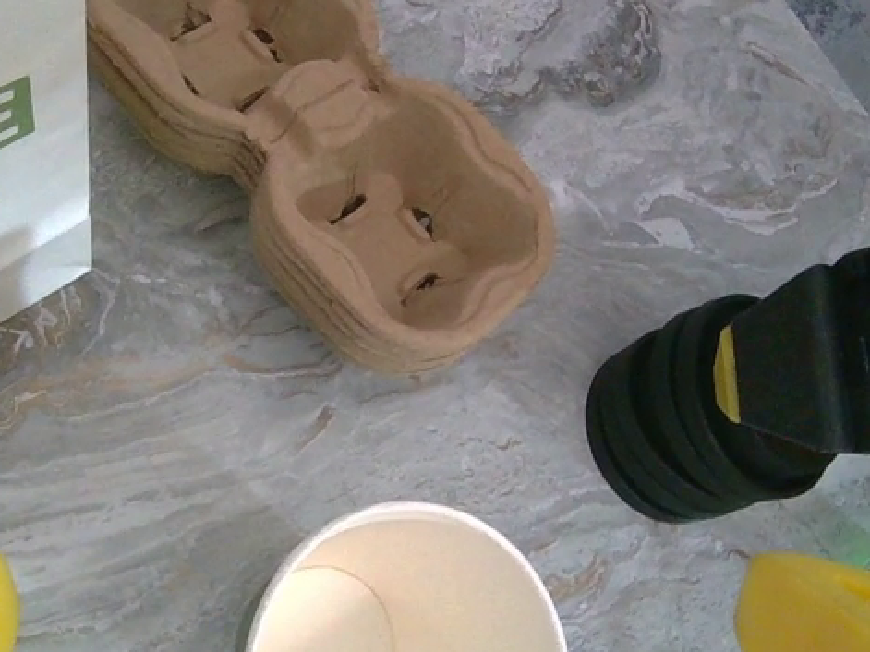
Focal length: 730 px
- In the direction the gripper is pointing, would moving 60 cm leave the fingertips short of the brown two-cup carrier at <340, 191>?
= nope
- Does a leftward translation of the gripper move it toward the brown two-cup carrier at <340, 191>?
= yep
